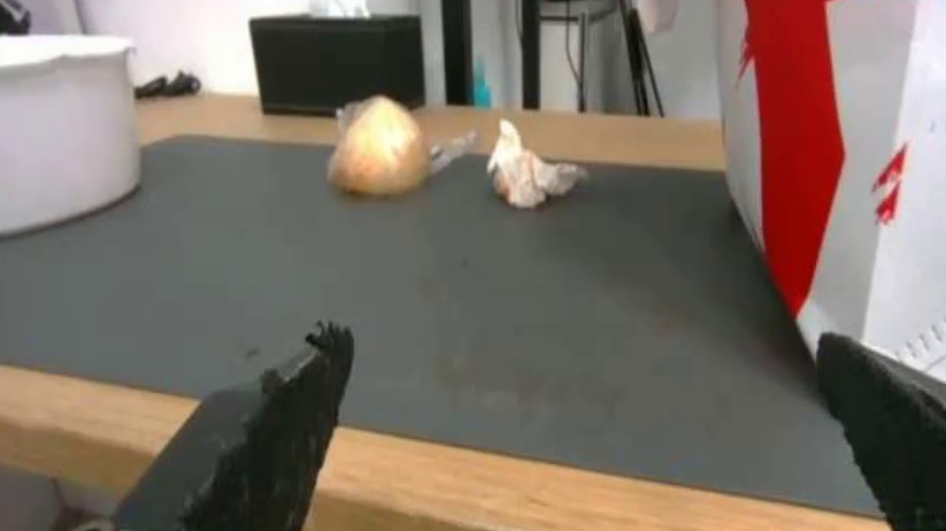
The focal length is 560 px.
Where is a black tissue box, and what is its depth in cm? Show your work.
Location: (320, 63)
Edges: (256, 67), (422, 60)
Span in the image = √((422 - 256)² + (67 - 60)²) = 166 px
Actual span ≈ 22.7 cm
Distance from the camera = focal length · actual span / span in the image = 560 · 22.7 / 166 = 76.6 cm
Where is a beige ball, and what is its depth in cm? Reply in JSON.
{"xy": [381, 155], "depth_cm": 47.6}
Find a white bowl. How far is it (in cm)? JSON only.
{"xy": [63, 132], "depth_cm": 41.9}
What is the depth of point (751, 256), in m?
0.391
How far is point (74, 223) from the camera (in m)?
0.450
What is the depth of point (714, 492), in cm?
22.2
